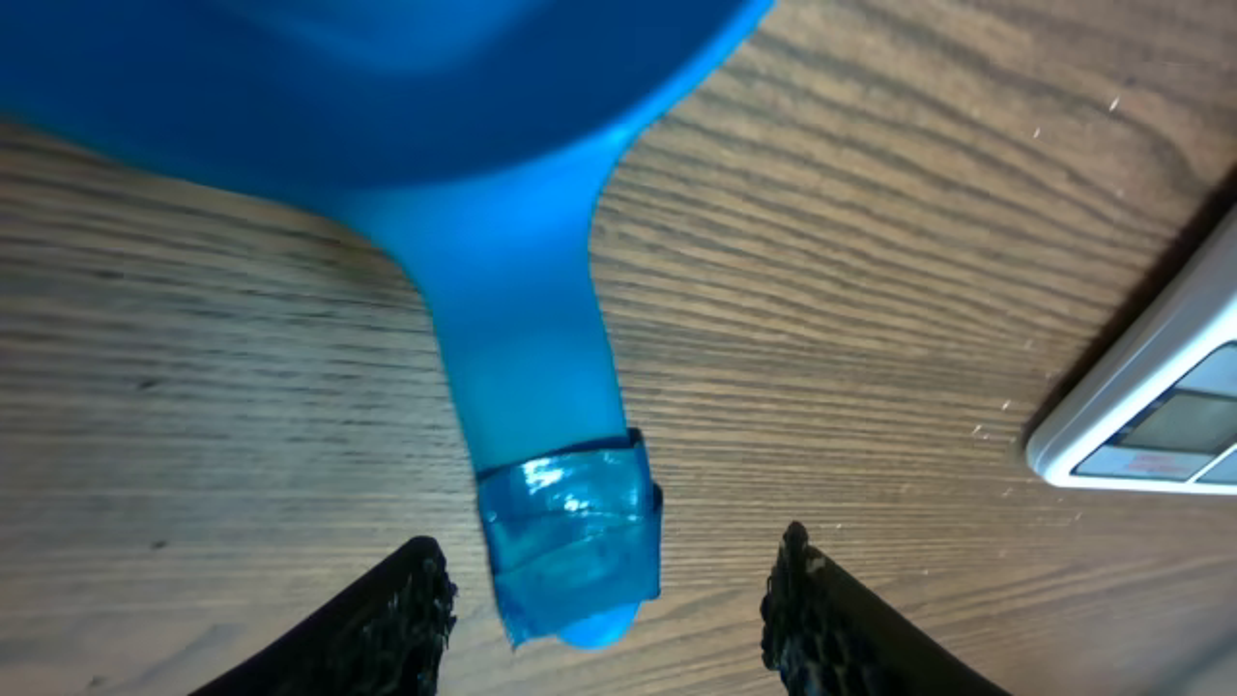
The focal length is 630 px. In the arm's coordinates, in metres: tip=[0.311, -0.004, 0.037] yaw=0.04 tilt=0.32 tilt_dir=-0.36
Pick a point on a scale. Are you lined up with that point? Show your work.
Scale: pixel (1141, 432)
Where the gripper would land: (614, 571)
Gap right in the picture ≈ 0.172 m
Gap up in the picture ≈ -0.039 m, ignoring height (the point only appears above the landing spot because of the viewpoint)
Picture right, in the arm's axes = (cos(yaw), sin(yaw)) = (cos(0.04), sin(0.04)) = (0.999, 0.040)
Picture up, in the arm's axes = (-sin(yaw), cos(yaw)) = (-0.040, 0.999)
Move = gap right × picture right + gap up × picture up = 0.172 × (0.999, 0.040) + (-0.039) × (-0.040, 0.999) = (0.173, -0.032) m
Goal = tip + move = (0.311, -0.004) + (0.173, -0.032) = (0.484, -0.036) m
Distance to move = √(0.173² + (-0.032)²) = 0.176 m
Lined up (within 0.02 m)? 0.176 ≥ 0.02, so no
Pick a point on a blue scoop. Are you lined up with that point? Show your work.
Blue scoop: pixel (505, 124)
Where the gripper would land: (614, 571)
Gap right in the picture ≈ -0.010 m
Gap up in the picture ≈ 0.065 m
Picture right, in the arm's axes = (cos(yaw), sin(yaw)) = (cos(0.04), sin(0.04)) = (0.999, 0.040)
Picture up, in the arm's axes = (-sin(yaw), cos(yaw)) = (-0.040, 0.999)
Move = gap right × picture right + gap up × picture up = -0.010 × (0.999, 0.040) + 0.065 × (-0.040, 0.999) = (-0.013, 0.065) m
Goal = tip + move = (0.311, -0.004) + (-0.013, 0.065) = (0.298, 0.061) m
Distance to move = √((-0.013)² + 0.065²) = 0.066 m
Lined up (within 0.02 m)? 0.066 ≥ 0.02, so no
